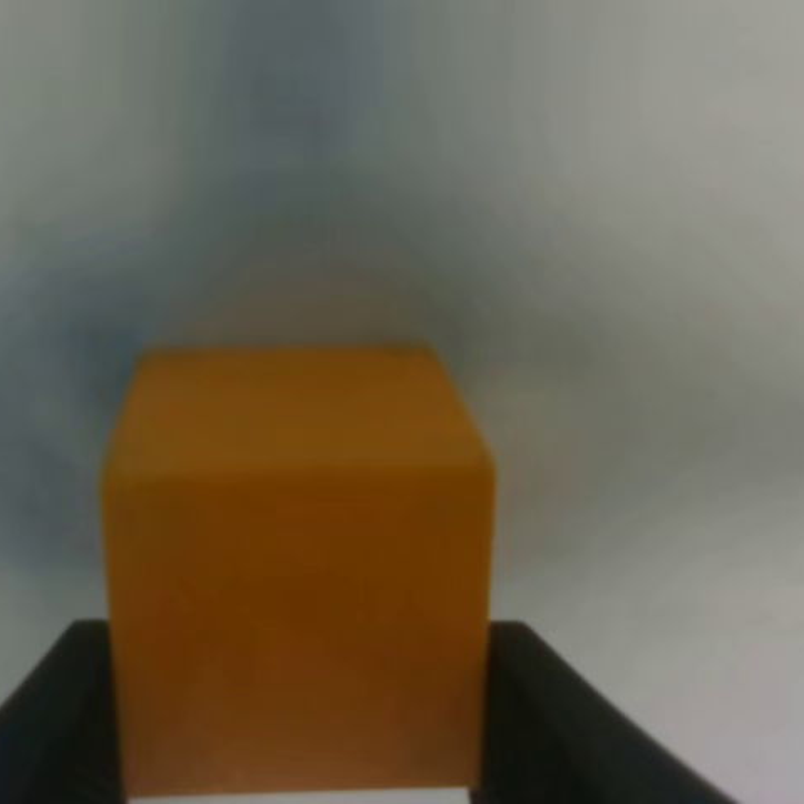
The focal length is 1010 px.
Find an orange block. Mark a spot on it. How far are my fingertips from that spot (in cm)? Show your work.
Where the fingertips would meet: at (313, 656), depth ~ 12.4 cm
Orange block: at (293, 553), depth ~ 10.5 cm
Forward = object depth - fingertip depth = 10.5 - 12.4 = -1.9 cm
Right of the fingertips ~ -0.3 cm
Down from the fingertips ~ -1.5 cm
Distance = sqrt(forward**2 + right**2 + down**2) = sqrt((-1.9)**2 + (-0.3)**2 + (-1.5)**2) = 2.4 cm
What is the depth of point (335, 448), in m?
0.11
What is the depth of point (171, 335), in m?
0.14
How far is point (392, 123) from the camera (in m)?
0.13
